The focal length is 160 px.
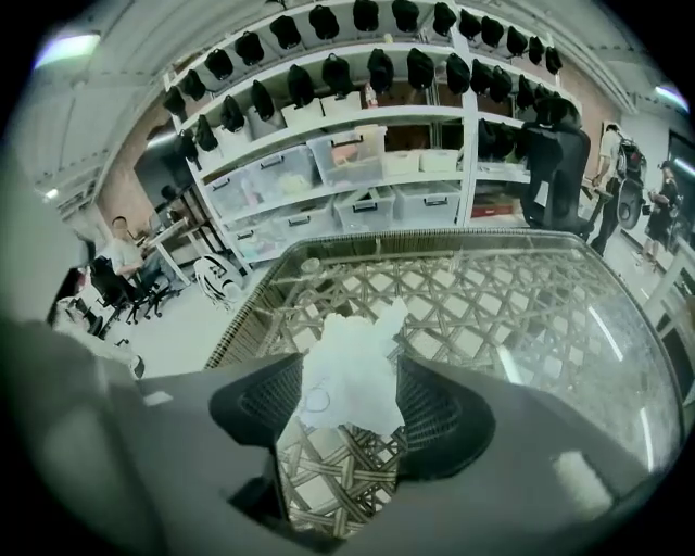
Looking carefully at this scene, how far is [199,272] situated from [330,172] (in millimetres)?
1280

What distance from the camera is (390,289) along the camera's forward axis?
0.195m

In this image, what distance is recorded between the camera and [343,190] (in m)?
0.982

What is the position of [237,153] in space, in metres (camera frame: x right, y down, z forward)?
(-0.770, -0.826, 0.822)

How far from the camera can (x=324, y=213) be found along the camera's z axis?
1087mm

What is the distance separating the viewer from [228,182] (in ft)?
2.958

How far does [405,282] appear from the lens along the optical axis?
0.201 meters

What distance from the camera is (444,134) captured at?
3.633 ft

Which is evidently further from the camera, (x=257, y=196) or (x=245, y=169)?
(x=257, y=196)

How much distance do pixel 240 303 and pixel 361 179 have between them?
1.323m

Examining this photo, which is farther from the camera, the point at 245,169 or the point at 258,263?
the point at 258,263

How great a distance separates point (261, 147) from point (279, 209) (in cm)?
51.6

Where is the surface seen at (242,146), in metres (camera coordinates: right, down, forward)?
(-0.719, -0.860, 0.798)

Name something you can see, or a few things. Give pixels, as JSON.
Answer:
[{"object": "white paper", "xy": [350, 370]}]

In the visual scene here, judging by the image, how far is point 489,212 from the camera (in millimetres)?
1177

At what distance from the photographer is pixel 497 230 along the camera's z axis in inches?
8.75

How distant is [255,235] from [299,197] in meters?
0.522
